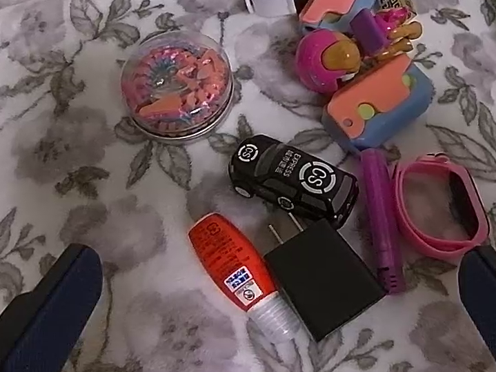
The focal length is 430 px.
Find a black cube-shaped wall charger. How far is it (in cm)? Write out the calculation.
Position in the image: (325, 285)
Edges: (281, 289), (348, 244)
Size in pixels = sqrt((348 - 281)^2 + (289 - 244)^2) = 81 px
Actual size ≈ 3.9 cm
Depth = focal length * actual size / size in pixels = 430 * 3.9 / 81 = 20.7 cm
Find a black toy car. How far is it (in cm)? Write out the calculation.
Position in the image: (297, 181)
Edges: (232, 157), (355, 205)
Size in pixels = sqrt((355 - 232)^2 + (205 - 157)^2) = 132 px
Actual size ≈ 7.3 cm
Depth = focal length * actual size / size in pixels = 430 * 7.3 / 132 = 23.8 cm
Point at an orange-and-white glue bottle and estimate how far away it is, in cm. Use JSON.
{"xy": [239, 278], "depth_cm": 20.0}
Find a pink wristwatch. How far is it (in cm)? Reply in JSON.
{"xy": [442, 209], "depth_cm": 23.4}
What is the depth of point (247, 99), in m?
0.273
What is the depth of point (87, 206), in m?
0.239
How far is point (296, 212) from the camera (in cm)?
22.8
